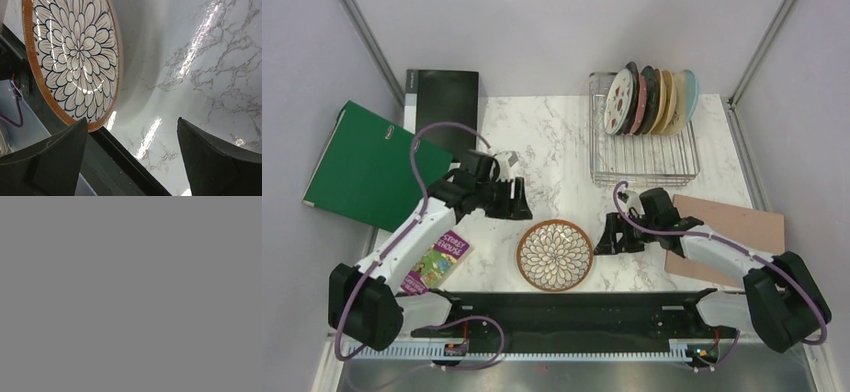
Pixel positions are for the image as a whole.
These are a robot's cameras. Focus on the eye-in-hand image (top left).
[request] Say the depth of the plate @ 72,53. Give it in millimetres. Digits only.
[reply] 246
[request] How far off is pixel 167,22 from whoever took this picture in millimetres? Digits only.
[reply] 151
[request] depth of pixel 189,25
Give it in millimetres. Digits only.
[reply] 139
[request] the depth at pixel 184,58 in millimetres? Digits only.
[reply] 150
[request] Estimate the distance from the camera to pixel 63,179. Give it in millimetres. Digits only.
[reply] 98
[request] Which of the two, pixel 195,84 or pixel 72,1, is further from the camera?
[reply] pixel 72,1
